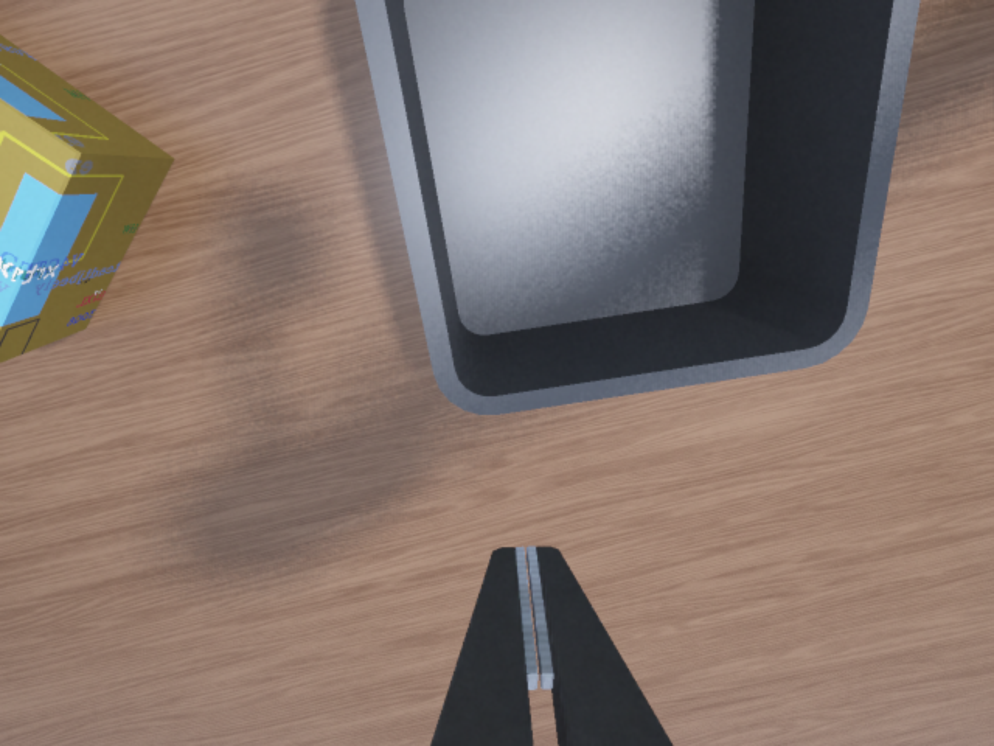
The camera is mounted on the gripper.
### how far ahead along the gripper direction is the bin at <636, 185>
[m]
0.136 meters

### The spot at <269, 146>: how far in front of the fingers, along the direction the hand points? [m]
0.135 meters

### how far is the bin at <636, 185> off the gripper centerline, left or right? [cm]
6.1 centimeters to the right

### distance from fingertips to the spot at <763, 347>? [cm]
12.3 centimeters

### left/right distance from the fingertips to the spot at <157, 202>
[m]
0.158 meters to the left

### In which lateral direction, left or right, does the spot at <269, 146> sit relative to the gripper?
left

